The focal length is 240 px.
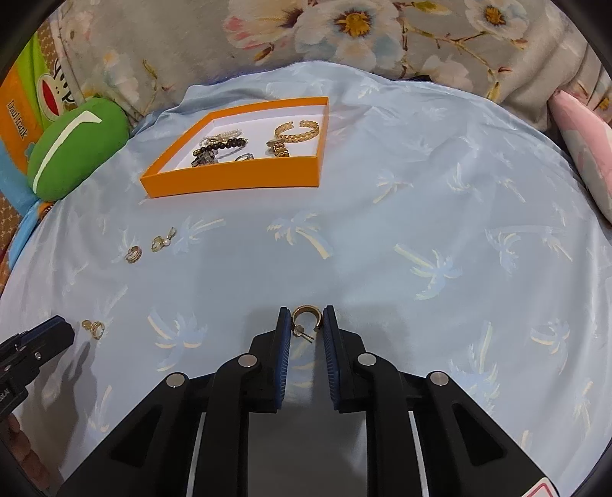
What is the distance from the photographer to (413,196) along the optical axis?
0.614 ft

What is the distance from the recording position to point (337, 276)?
0.147 m

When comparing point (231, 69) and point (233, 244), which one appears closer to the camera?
point (233, 244)

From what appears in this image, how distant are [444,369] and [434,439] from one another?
6.6 cm

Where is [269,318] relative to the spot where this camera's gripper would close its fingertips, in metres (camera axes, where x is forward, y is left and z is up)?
(0.004, 0.023, 0.001)

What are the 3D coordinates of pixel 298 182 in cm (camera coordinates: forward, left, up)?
(20.5, 0.8, 6.7)

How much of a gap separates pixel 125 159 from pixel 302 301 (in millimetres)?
457

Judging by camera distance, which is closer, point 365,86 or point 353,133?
point 353,133

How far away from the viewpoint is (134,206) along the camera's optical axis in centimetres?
23.1

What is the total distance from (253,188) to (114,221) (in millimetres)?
186

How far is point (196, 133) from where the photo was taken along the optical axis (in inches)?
12.11

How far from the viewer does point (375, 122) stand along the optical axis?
0.910ft

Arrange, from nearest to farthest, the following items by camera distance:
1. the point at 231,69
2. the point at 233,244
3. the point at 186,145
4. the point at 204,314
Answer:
the point at 204,314, the point at 233,244, the point at 186,145, the point at 231,69

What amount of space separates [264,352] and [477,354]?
0.387 ft

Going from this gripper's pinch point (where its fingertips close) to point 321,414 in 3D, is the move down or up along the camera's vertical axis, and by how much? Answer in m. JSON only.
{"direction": "down", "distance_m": 0.040}

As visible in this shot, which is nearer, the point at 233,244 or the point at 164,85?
the point at 233,244

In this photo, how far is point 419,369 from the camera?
10.5 cm

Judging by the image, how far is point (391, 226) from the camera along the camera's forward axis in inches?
6.62

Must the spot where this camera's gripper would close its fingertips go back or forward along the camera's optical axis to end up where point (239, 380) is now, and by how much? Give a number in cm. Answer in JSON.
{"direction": "back", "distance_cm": 6.1}

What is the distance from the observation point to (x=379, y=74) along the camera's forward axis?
383 millimetres

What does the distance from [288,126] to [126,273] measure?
272 mm

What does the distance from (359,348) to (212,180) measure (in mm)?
202

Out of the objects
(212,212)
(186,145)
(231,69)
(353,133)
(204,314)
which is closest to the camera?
(204,314)

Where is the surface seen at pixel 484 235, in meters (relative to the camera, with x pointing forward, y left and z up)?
(0.156, -0.147, 0.018)

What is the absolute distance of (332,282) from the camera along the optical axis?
0.473ft

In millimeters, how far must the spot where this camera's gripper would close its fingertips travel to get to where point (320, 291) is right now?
21

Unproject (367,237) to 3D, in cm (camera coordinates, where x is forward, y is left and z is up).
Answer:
(16.4, -4.2, 1.4)
